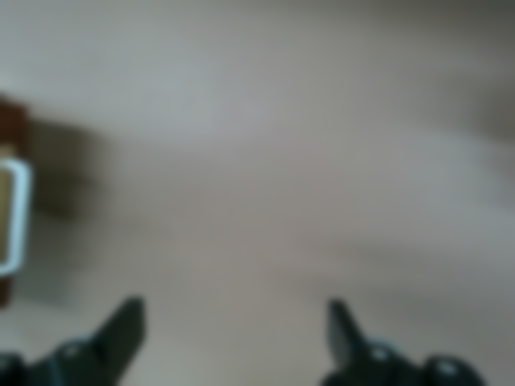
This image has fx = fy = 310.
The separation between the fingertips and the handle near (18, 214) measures 430 mm.
